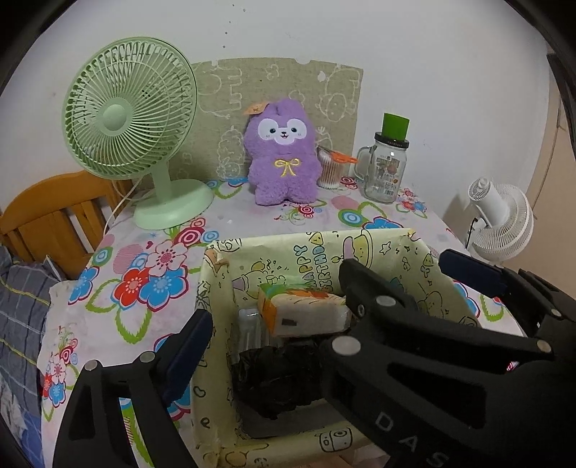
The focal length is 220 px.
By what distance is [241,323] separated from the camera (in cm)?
21.2

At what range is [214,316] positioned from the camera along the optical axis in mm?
137

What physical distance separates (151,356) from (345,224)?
34.3cm

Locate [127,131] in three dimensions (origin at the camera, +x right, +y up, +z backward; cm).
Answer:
(-20.5, 15.1, -19.2)

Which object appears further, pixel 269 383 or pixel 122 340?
pixel 122 340

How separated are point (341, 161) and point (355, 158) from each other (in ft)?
0.108

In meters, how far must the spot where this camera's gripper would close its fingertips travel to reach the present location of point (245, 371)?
0.057

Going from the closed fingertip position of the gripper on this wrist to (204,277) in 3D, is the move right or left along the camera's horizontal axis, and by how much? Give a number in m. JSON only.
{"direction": "left", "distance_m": 0.058}

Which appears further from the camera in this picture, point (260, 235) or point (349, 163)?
point (349, 163)

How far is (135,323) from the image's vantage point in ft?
0.674

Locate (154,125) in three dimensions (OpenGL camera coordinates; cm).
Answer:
(-17.2, 16.0, -20.9)

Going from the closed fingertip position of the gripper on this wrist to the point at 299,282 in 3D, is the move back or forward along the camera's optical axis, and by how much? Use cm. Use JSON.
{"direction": "forward", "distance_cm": 7.3}

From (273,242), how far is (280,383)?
0.344 ft

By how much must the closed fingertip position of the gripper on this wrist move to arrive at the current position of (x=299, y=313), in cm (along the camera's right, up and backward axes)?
(0.6, -0.4, -0.5)

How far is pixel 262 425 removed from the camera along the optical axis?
0.136 m

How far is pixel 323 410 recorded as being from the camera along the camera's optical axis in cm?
14.9

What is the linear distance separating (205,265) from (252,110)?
362 millimetres

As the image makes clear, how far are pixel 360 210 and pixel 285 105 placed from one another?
0.853ft

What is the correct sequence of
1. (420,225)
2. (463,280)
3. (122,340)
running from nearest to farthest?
(463,280) < (122,340) < (420,225)

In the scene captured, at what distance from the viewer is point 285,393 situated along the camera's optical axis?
12.0 cm

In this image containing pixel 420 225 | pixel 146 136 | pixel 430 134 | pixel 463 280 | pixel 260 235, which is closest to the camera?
pixel 463 280

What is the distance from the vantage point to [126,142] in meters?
0.202

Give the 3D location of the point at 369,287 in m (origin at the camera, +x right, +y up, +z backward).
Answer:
(0.033, -0.015, -0.089)

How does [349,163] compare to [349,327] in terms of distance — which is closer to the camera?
[349,327]

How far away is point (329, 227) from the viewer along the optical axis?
358 millimetres

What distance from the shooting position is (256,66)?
0.331m

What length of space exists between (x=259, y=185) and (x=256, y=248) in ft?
0.792
